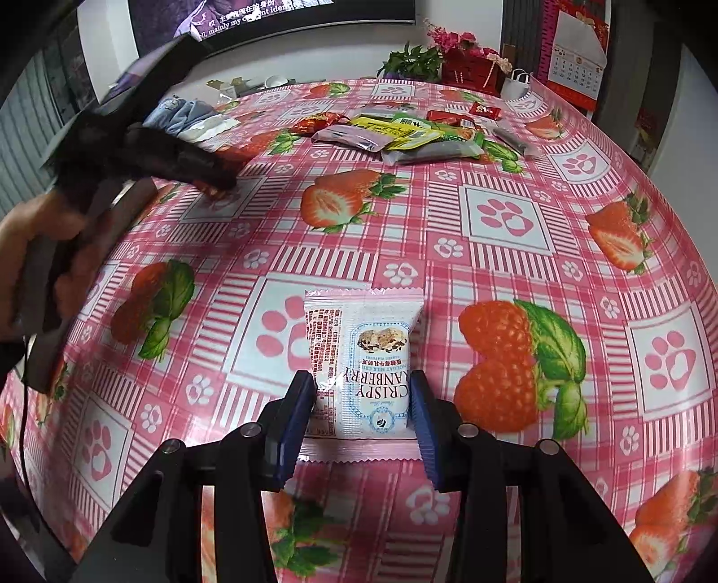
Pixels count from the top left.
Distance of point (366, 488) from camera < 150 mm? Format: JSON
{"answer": true}
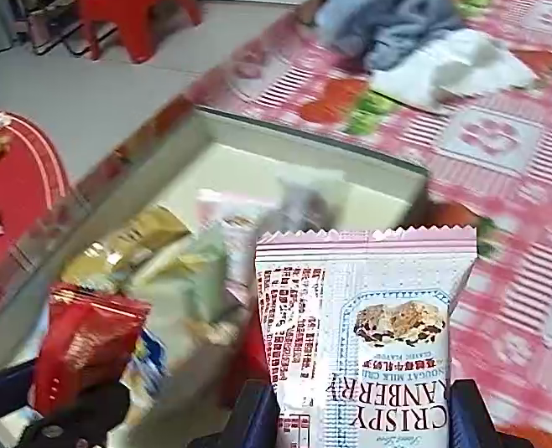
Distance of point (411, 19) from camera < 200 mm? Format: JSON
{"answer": false}
